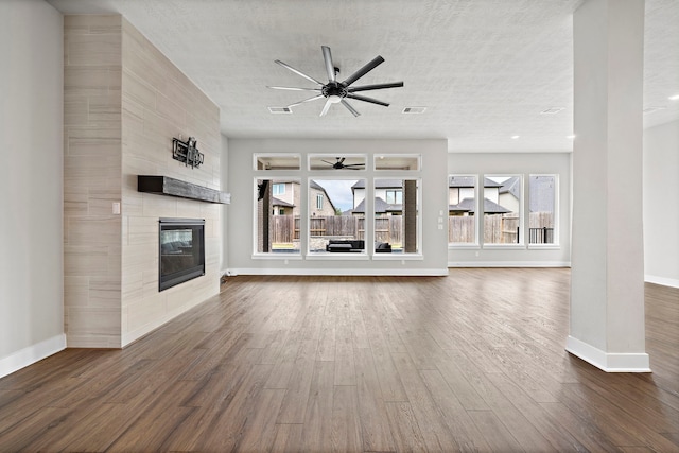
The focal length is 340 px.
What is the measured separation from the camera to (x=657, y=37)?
362 cm

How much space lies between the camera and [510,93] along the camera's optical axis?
16.8 ft

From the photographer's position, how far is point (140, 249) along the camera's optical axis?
11.6ft

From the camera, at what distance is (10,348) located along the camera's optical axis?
2676mm

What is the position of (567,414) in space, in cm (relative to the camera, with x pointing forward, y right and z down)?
(209, 139, 115)

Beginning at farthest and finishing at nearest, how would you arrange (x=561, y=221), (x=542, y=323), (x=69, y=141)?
(x=561, y=221) > (x=542, y=323) > (x=69, y=141)

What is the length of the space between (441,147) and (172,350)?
22.0 ft

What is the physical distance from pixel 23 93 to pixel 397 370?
3.79 m

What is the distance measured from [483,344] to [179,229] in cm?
379

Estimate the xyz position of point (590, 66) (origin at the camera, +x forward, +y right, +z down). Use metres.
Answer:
(2.90, 2.13, -1.36)

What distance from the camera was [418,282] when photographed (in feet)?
22.7

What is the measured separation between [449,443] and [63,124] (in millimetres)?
4065

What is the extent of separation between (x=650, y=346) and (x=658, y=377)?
841mm

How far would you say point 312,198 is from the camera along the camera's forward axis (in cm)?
802

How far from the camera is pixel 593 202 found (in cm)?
286

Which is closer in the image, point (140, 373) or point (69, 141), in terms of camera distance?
point (140, 373)

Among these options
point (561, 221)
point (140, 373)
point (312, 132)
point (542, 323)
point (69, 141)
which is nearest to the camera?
point (140, 373)

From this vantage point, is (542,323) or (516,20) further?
(542,323)

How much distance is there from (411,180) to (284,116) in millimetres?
3555

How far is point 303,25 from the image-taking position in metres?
3.35

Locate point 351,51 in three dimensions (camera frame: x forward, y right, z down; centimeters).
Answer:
(384, 14, -197)

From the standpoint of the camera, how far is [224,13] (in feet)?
10.4
